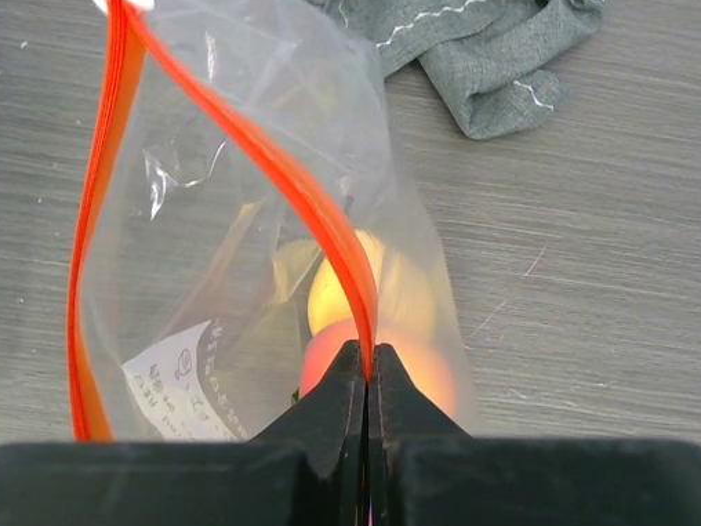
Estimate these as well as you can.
Pixel <609, 40> is farther from the camera than pixel <544, 494> by 40 cm.
In the real scene, pixel <544, 494> and pixel <369, 417> are separated by 7 cm, point to point.
In this image, the depth of pixel <589, 372> is roughly 37 cm.
Of pixel <653, 90> and pixel <369, 417>, the more remote from the camera is pixel <653, 90>.
The depth at pixel <690, 309> is 38 cm.
